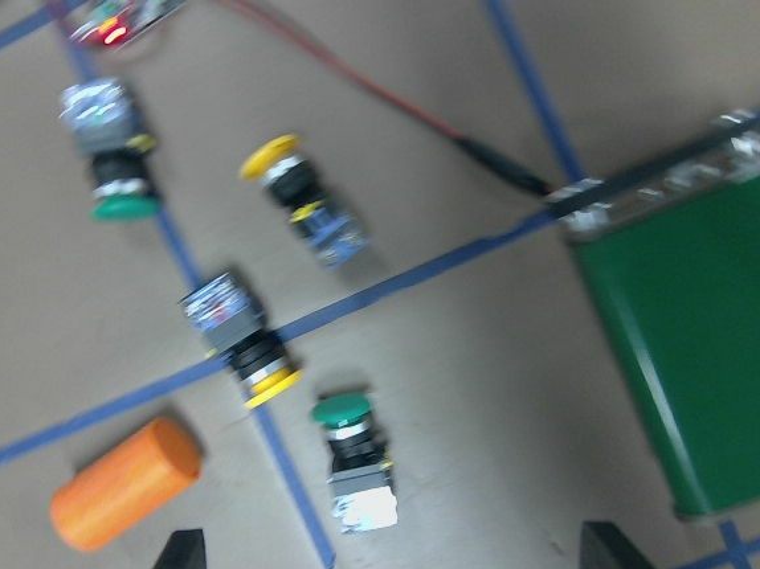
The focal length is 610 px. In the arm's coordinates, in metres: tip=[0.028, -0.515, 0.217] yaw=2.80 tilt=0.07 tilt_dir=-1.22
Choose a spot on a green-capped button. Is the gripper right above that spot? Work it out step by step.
Green-capped button: pixel (340, 410)
Going straight down, the gripper lands at: (380, 390)
Offset right in the image ~ -0.023 m
Offset up in the image ~ -0.007 m
Image right, in the arm's axes = (cos(yaw), sin(yaw)) = (cos(2.80), sin(2.80)) = (-0.942, 0.335)
Image up, in the arm's axes = (-sin(yaw), cos(yaw)) = (-0.335, -0.942)
Move = offset right * image right + offset up * image up = -0.023 * (-0.942, 0.335) + (-0.007) * (-0.335, -0.942) = (0.024, -0.001) m
New position = tip + move = (0.028, -0.515) + (0.024, -0.001) = (0.052, -0.516) m
Distance to move = sqrt(0.024**2 + (-0.001)**2) = 0.024 m
Lined up (within 0.02 m)? 0.024 >= 0.02, so no
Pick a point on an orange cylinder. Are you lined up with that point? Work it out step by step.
Orange cylinder: pixel (155, 463)
Going straight down, the gripper lands at: (380, 390)
Offset right in the image ~ -0.129 m
Offset up in the image ~ -0.033 m
Image right, in the arm's axes = (cos(yaw), sin(yaw)) = (cos(2.80), sin(2.80)) = (-0.942, 0.335)
Image up, in the arm's axes = (-sin(yaw), cos(yaw)) = (-0.335, -0.942)
Move = offset right * image right + offset up * image up = -0.129 * (-0.942, 0.335) + (-0.033) * (-0.335, -0.942) = (0.133, -0.012) m
New position = tip + move = (0.028, -0.515) + (0.133, -0.012) = (0.161, -0.527) m
Distance to move = sqrt(0.133**2 + (-0.012)**2) = 0.134 m
Lined up (within 0.02 m)? 0.134 >= 0.02, so no
